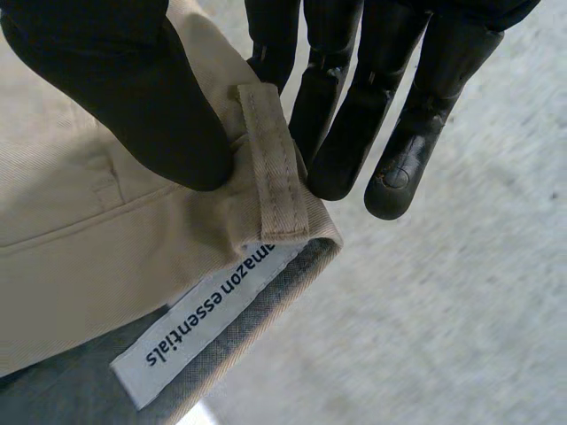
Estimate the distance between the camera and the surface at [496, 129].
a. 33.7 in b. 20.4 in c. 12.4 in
b.

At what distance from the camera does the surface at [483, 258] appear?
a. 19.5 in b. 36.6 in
a.

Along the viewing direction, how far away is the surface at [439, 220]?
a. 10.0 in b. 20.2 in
b.

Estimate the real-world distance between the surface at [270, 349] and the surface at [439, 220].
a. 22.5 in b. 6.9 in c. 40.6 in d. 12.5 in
d.

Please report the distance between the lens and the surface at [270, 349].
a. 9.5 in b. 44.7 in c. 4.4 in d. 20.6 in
d.

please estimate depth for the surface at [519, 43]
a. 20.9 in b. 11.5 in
a.

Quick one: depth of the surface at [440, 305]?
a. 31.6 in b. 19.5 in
b.

